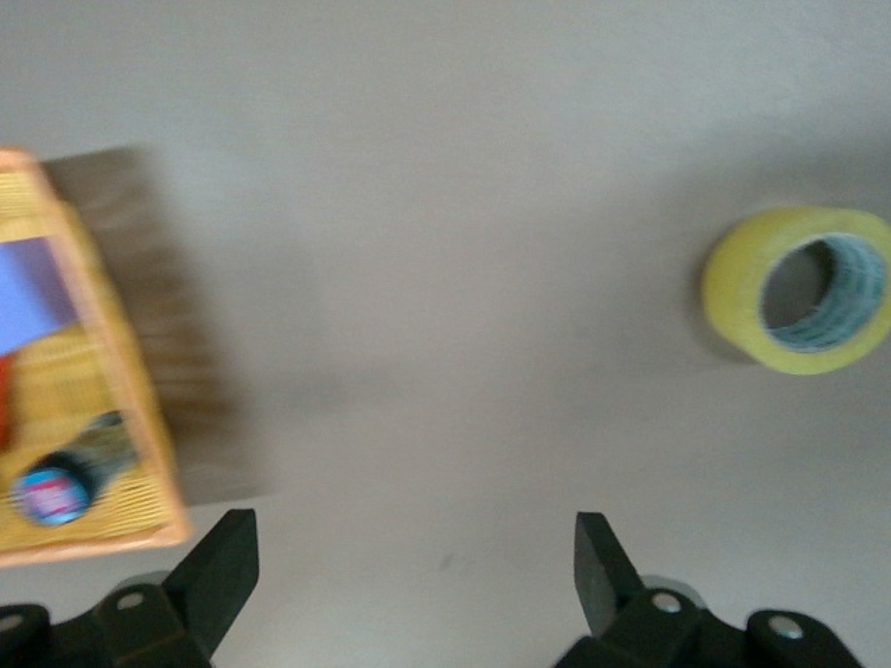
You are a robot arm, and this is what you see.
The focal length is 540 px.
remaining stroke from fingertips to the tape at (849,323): 8.0 in.
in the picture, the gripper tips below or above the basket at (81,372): Below.
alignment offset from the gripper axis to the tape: Right 11.0 in / up 2.2 in.
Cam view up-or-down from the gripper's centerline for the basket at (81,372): Up.
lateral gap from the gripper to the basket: Left 10.8 in.
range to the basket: 16.3 in.
